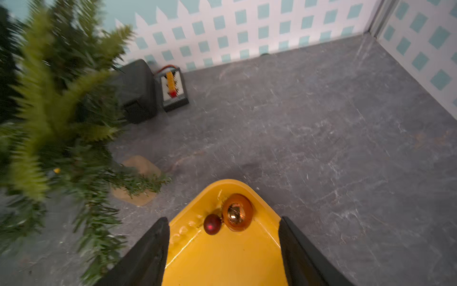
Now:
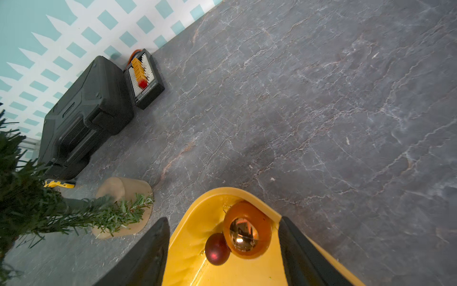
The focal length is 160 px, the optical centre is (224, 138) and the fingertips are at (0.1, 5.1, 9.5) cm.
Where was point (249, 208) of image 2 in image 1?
[242, 199]
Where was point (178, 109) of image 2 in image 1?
[197, 121]
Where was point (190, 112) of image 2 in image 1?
[206, 127]
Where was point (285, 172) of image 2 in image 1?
[266, 185]
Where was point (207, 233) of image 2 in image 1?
[206, 213]
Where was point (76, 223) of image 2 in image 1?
[110, 180]
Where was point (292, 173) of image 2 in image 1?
[271, 187]
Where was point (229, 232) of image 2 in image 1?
[227, 211]
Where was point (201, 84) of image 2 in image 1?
[219, 110]
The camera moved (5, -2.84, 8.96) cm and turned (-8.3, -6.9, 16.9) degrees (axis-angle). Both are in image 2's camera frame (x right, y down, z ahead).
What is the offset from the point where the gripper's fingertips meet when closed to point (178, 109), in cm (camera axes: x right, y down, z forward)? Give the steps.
Match in image 1: (197, 121)
Lens distortion: small
With the camera's turn undone = (197, 121) rotated by (8.3, 6.9, -16.9) degrees = (209, 104)
Parallax in x = 209 − 178 = 31 px
Pixels from centre = 209 − 224 = -15 px
Depth = (focal length × move right − pixels from centre × move ahead) ÷ parallax = (160 × 5 − (-15) × 8.96) ÷ 31 = (800 − (-134.4)) ÷ 31 = 934.4 ÷ 31 = 30.1 cm
Right of the camera ≈ -8.7 cm
Down from the camera ≈ -5.2 cm
Offset = (right, down, depth) − fingertips = (-8.7, -5.2, 30.1) − (0.1, 5.1, 9.5) = (-8.8, -10.3, 20.6) cm
Is that point where the fingertips would close? no
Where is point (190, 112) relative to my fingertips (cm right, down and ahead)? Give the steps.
Match in image 1: (206, 127)
Lens distortion: small
With the camera's turn undone = (206, 127) rotated by (8.3, 6.9, -16.9) degrees = (219, 107)
Parallax in x = 219 − 190 = 29 px
Pixels from centre = 219 − 224 = -5 px
Depth = (focal length × move right − pixels from centre × move ahead) ÷ parallax = (160 × 5 − (-5) × 8.96) ÷ 29 = (800 − (-44.8)) ÷ 29 = 844.8 ÷ 29 = 29.1 cm
Right of the camera ≈ -6.3 cm
Down from the camera ≈ -4.4 cm
Offset = (right, down, depth) − fingertips = (-6.3, -4.4, 29.1) − (0.1, 5.1, 9.5) = (-6.4, -9.5, 19.6) cm
Is that point where the fingertips would close? no
